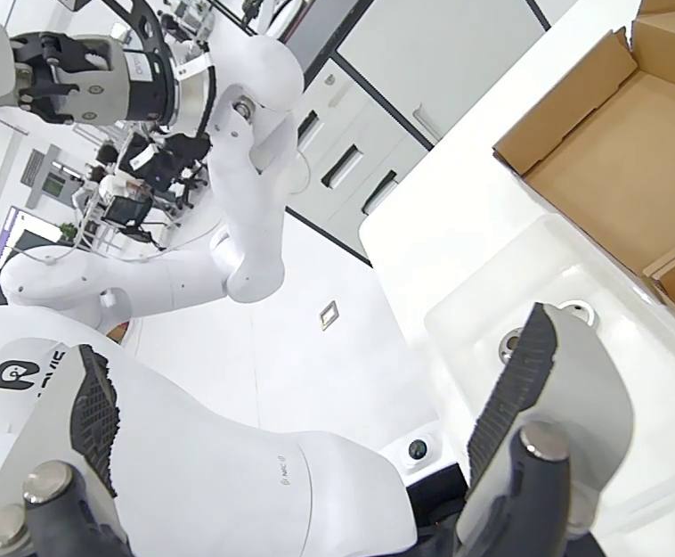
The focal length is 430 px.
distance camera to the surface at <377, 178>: 1092 mm.
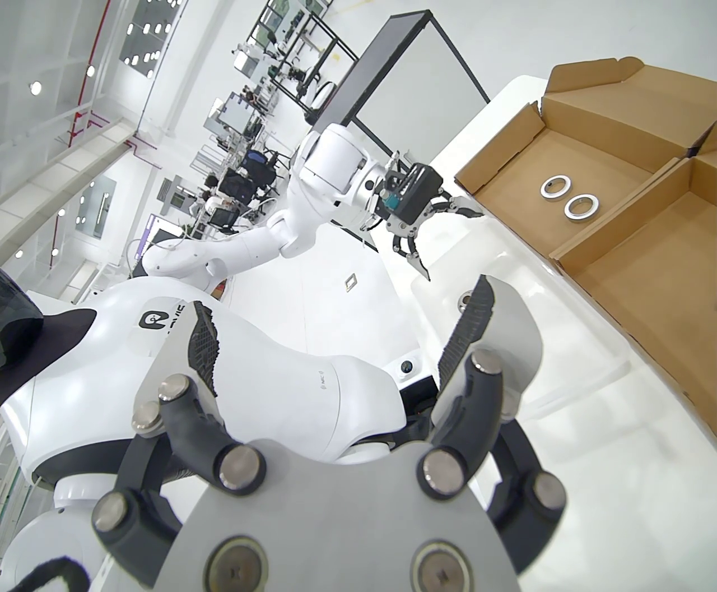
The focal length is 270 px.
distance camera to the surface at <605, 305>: 361 mm.
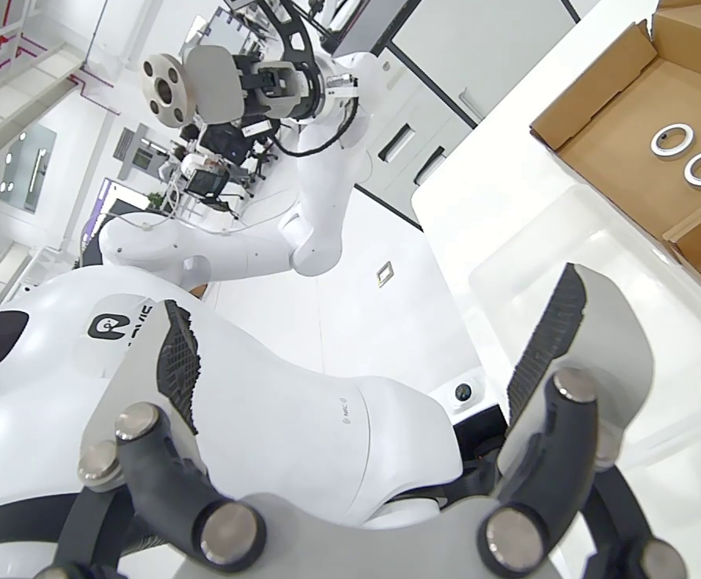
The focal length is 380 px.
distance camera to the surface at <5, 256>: 5134 mm.
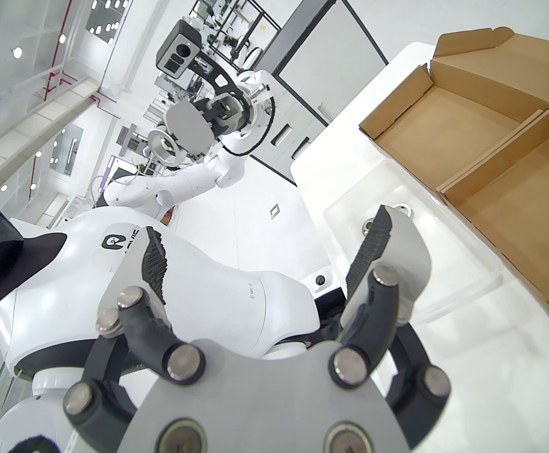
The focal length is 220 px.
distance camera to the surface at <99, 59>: 4087 mm.
